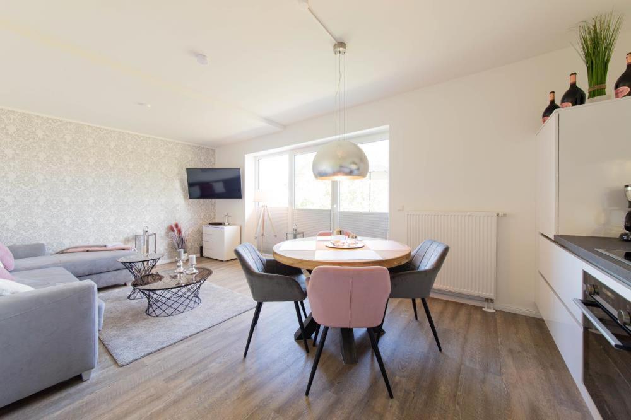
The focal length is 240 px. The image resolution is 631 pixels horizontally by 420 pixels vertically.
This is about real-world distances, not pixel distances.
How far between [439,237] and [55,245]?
540cm

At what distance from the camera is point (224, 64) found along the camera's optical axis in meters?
2.39

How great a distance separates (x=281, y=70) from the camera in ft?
8.21

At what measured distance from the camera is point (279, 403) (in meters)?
1.39

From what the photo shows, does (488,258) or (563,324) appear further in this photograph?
(488,258)

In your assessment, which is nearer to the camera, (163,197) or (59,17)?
(59,17)

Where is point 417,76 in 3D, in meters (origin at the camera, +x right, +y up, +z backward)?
(1.13, 1.48, -2.65)

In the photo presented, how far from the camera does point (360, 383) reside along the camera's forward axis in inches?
60.7

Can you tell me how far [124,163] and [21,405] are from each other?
3854 millimetres

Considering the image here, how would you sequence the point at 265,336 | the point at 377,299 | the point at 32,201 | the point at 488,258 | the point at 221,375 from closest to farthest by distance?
1. the point at 377,299
2. the point at 221,375
3. the point at 265,336
4. the point at 488,258
5. the point at 32,201

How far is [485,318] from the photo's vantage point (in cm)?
235

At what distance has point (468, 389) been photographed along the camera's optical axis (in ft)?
4.84

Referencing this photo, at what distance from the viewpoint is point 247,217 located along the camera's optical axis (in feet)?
17.1

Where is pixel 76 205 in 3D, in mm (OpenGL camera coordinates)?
(-3778, 75, -3770)

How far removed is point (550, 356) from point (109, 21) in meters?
4.13

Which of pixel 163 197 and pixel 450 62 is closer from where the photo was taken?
pixel 450 62

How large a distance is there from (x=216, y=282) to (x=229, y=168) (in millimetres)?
2559

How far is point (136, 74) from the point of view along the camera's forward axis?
8.22ft

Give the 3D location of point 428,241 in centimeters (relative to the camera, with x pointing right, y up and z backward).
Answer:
(103, -29, -218)

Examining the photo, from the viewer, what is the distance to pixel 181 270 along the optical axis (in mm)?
2662

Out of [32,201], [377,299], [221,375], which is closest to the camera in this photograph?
[377,299]

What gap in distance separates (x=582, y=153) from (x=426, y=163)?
1.36 meters

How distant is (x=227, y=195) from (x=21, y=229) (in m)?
2.93
